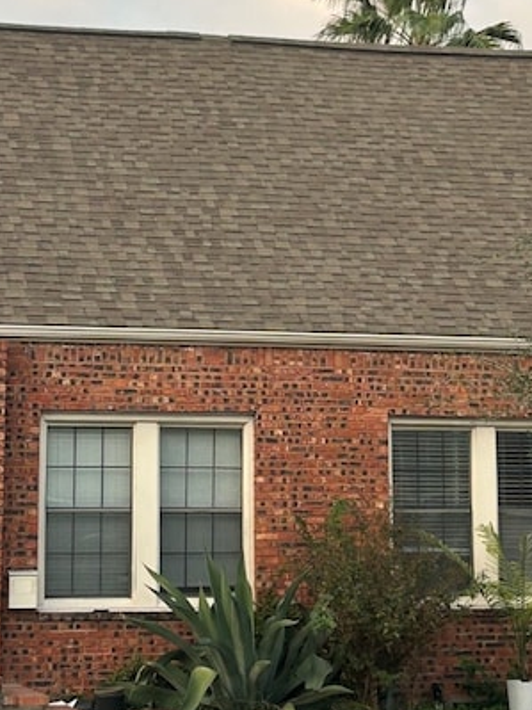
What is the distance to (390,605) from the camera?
1556cm

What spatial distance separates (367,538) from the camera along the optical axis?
634 inches

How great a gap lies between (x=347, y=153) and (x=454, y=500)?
3946 mm

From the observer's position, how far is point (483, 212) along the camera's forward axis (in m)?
18.7

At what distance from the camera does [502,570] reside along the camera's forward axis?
16.8m

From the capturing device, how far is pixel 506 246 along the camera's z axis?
18201 millimetres

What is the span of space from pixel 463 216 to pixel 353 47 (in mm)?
3179

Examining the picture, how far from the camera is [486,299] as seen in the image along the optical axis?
1759 centimetres

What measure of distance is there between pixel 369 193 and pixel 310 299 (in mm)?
1977

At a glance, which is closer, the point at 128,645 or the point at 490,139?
the point at 128,645

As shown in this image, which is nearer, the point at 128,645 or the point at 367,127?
the point at 128,645

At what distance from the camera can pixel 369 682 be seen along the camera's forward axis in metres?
15.9

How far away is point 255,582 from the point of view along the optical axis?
54.2 feet

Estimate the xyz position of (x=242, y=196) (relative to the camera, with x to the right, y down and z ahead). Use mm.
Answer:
(-224, -1536, 18157)

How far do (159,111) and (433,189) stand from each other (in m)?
2.90

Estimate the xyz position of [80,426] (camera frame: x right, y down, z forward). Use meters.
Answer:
(-1.63, 0.62, 16.58)

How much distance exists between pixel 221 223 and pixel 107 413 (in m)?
2.40

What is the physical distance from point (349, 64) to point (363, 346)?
4643 mm

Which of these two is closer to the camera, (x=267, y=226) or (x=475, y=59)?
(x=267, y=226)

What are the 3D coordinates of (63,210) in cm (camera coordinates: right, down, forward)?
(-189, -134, 1746)

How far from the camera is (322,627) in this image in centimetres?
1538
